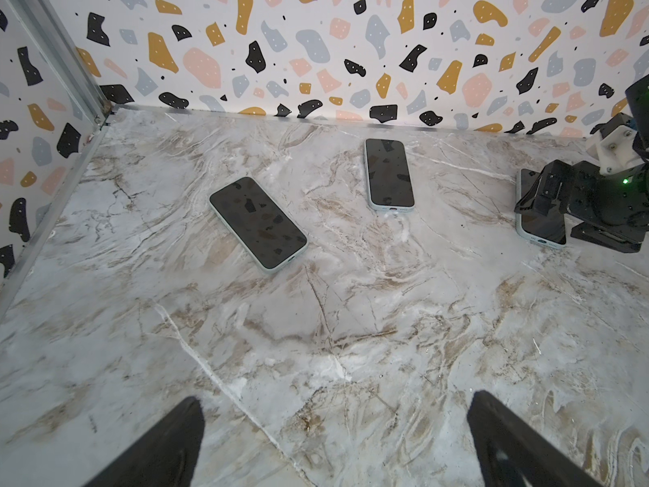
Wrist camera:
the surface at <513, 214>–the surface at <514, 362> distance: 23.5 centimeters
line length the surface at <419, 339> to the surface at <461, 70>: 45.8 centimeters
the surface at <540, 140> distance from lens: 55.6 centimeters
